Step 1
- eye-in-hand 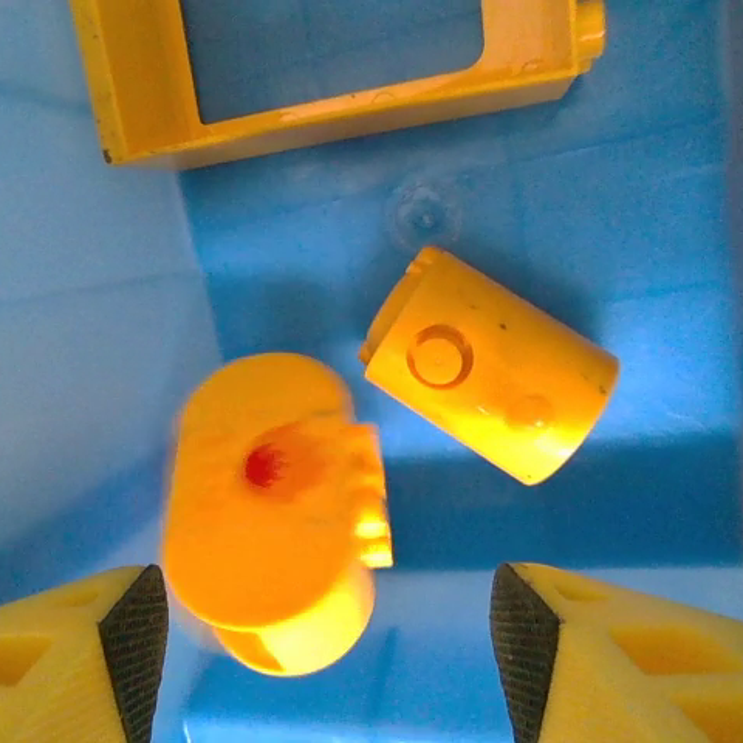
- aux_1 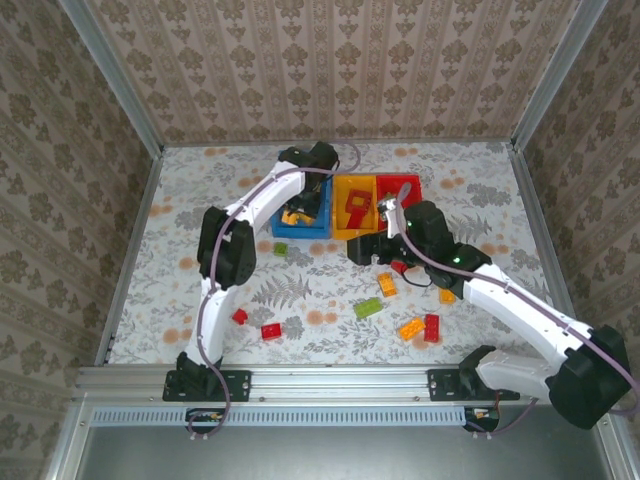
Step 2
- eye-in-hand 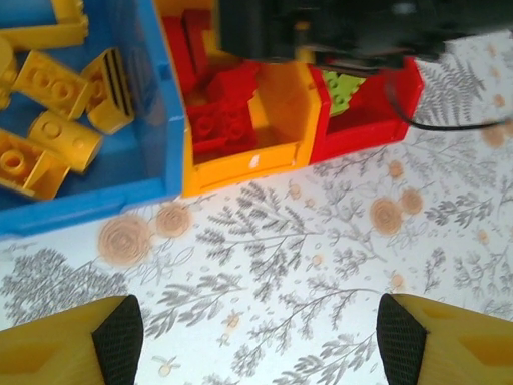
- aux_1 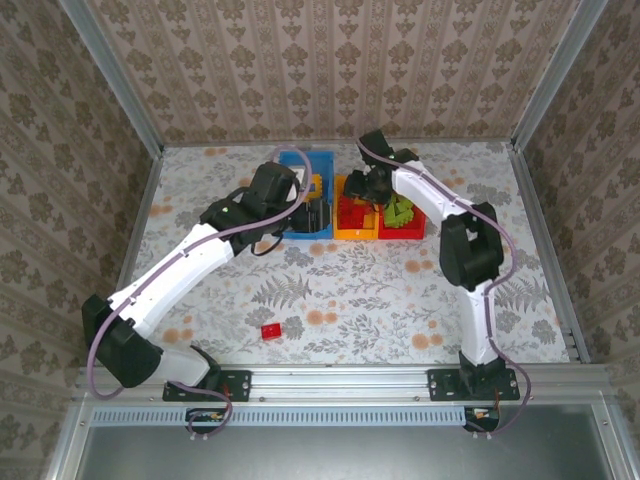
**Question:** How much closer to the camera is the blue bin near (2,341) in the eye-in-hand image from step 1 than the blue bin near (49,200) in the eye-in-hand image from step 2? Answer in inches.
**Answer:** 6.7 inches.

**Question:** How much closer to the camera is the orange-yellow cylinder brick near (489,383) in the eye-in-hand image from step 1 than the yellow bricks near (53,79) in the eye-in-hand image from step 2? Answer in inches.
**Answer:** 7.0 inches.

